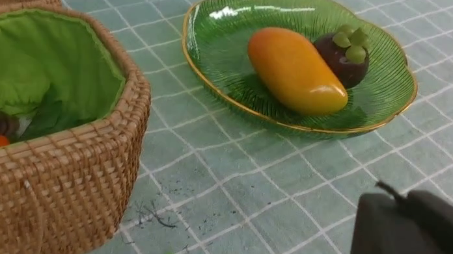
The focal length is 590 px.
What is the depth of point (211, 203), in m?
0.51
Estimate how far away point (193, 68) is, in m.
0.58
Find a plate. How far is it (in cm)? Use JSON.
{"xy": [222, 20], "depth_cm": 67.5}
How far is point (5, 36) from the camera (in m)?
0.46
